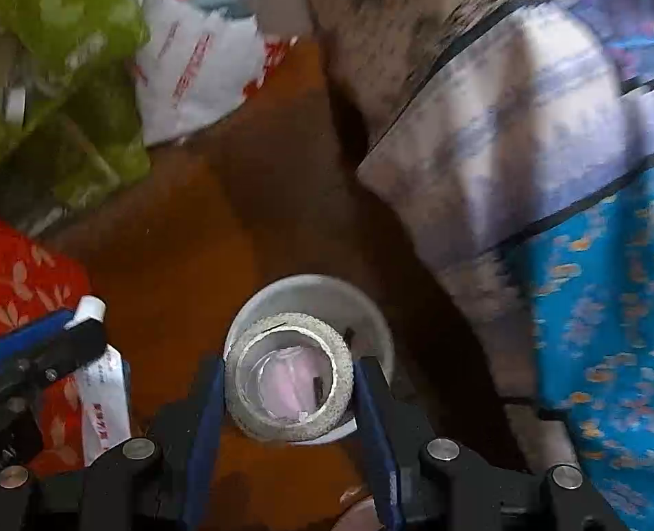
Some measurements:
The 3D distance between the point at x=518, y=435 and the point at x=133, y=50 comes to 604 mm.
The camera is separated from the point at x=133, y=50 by 463 mm.
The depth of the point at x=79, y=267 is 700 mm.
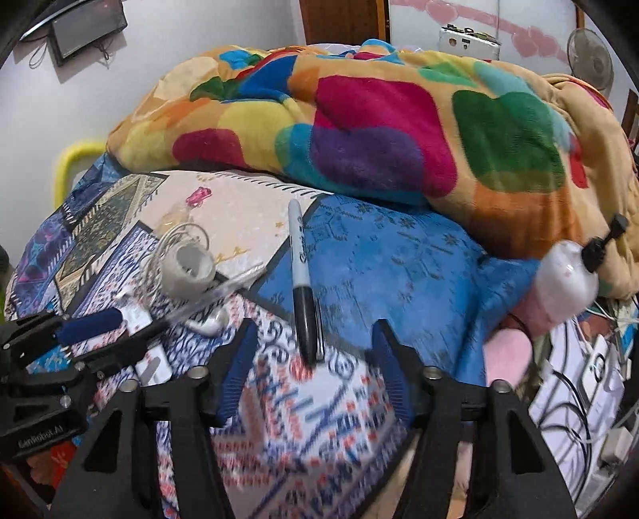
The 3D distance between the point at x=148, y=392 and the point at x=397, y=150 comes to 242 mm.
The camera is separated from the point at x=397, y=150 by 199 mm.
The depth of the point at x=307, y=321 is 144 mm.
